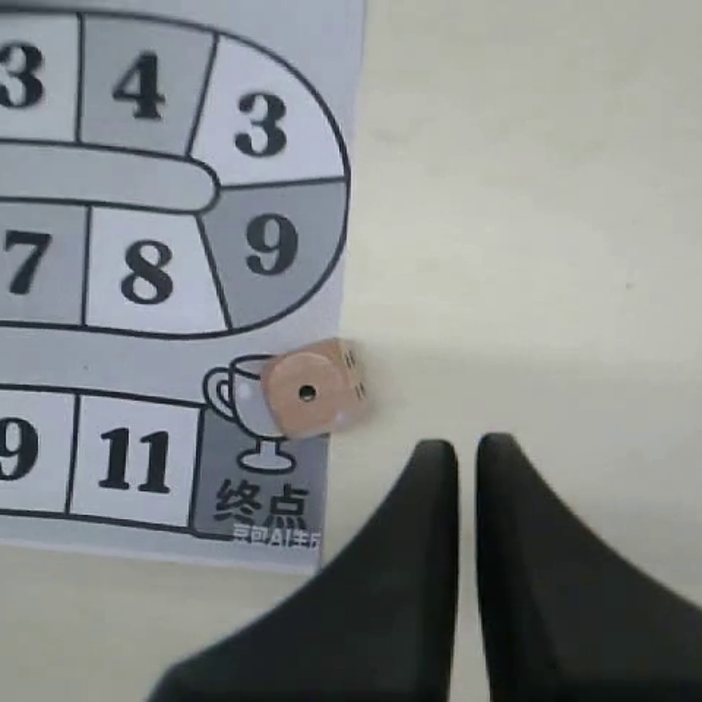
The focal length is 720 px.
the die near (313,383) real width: 3.2 centimeters
